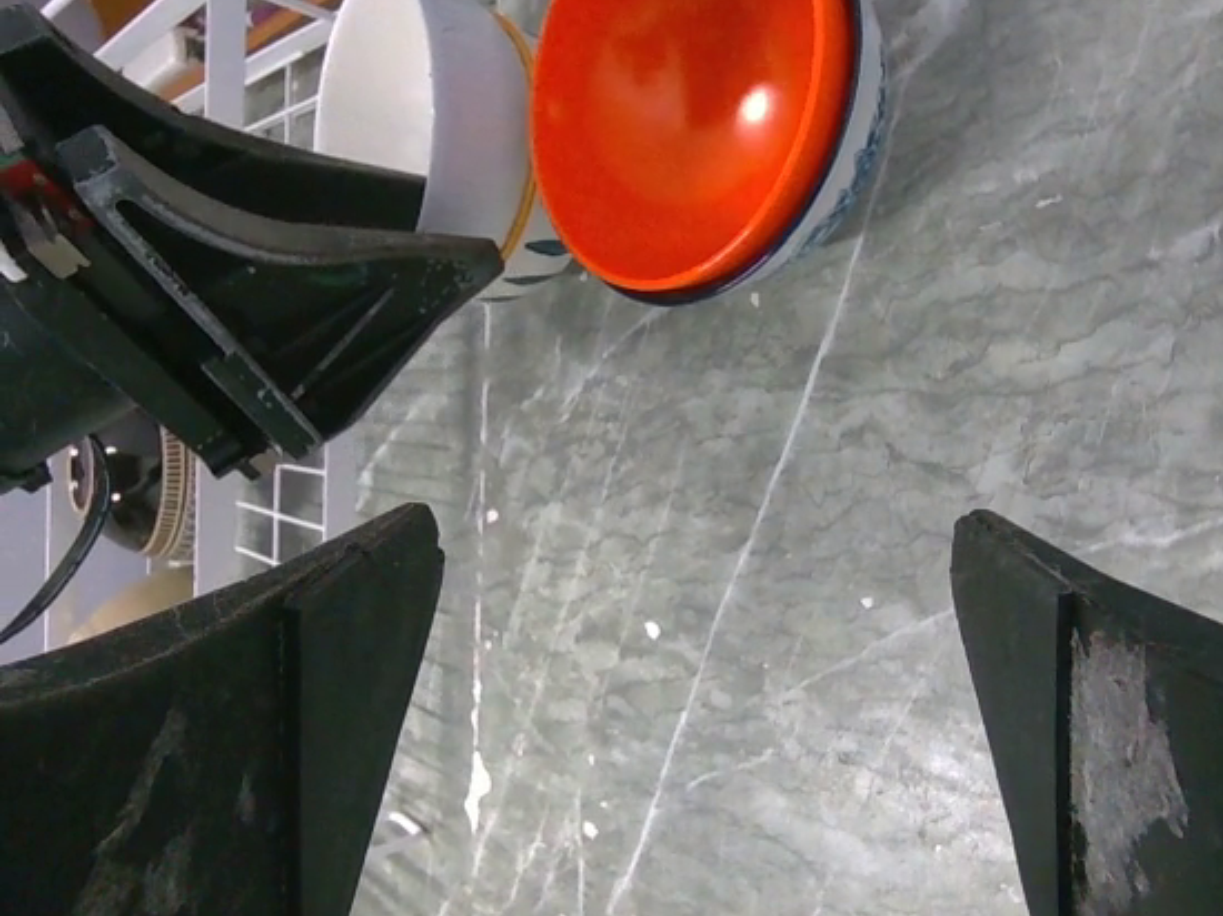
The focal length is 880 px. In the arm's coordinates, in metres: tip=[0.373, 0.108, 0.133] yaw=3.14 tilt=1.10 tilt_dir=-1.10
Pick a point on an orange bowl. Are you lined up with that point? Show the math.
Orange bowl: pixel (694, 67)
Going straight down, the gripper lands at: (1017, 490)
Error right in the picture ≈ -0.080 m
Error up in the picture ≈ 0.127 m
Picture right, in the arm's axes = (cos(yaw), sin(yaw)) = (cos(3.14), sin(3.14)) = (-1.000, 0.002)
Picture up, in the arm's axes = (-sin(yaw), cos(yaw)) = (-0.002, -1.000)
Move = error right × picture right + error up × picture up = -0.080 × (-1.000, 0.002) + 0.127 × (-0.002, -1.000) = (0.080, -0.127) m
Goal = tip + move = (0.373, 0.108) + (0.080, -0.127) = (0.453, -0.019) m
Length of the move = √(0.080² + (-0.127)²) = 0.150 m
Lined up (within 0.02 m)? 0.150 ≥ 0.02, so no
